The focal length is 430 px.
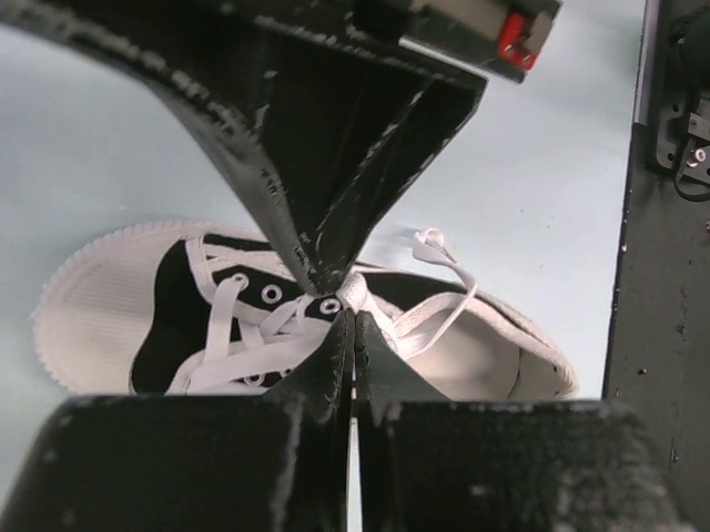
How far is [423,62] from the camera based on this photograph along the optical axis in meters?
0.083

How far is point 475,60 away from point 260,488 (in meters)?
0.079

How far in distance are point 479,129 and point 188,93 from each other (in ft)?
0.866

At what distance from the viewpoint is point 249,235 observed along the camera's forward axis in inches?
8.22

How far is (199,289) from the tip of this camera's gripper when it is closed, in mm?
81

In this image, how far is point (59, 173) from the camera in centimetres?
21.7

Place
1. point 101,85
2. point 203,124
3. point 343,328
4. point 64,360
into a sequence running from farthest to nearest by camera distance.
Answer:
point 101,85 → point 64,360 → point 343,328 → point 203,124

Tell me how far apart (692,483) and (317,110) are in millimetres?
385

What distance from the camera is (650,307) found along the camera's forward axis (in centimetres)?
31.6

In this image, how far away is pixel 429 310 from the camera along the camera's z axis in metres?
0.186

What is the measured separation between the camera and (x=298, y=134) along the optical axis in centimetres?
9.3

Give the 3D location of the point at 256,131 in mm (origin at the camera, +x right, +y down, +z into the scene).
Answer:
(-17, -23, 72)

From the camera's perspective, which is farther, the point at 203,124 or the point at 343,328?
the point at 343,328

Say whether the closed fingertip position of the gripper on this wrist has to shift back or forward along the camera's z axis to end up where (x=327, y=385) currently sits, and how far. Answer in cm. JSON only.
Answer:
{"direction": "back", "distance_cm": 6.5}

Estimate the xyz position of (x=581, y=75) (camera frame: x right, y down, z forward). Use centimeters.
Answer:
(16.5, -14.4, 31.8)

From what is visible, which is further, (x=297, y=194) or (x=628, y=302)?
(x=628, y=302)

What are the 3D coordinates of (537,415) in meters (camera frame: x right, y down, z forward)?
(0.014, 0.011, 0.034)

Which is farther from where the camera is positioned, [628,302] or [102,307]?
[628,302]

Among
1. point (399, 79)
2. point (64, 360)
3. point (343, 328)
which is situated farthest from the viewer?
point (64, 360)

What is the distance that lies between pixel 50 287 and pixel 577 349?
310mm

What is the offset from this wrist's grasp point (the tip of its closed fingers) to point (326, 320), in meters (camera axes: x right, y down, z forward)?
(-0.011, 0.004, 0.030)

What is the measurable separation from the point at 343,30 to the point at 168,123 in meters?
0.201

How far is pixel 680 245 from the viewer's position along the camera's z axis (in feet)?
1.074

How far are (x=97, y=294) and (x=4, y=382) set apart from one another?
7.4 cm

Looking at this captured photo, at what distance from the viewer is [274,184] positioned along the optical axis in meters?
0.086

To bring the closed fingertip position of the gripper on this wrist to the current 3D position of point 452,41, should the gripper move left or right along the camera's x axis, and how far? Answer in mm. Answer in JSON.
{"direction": "right", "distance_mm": 18}

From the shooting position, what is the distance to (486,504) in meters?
0.030
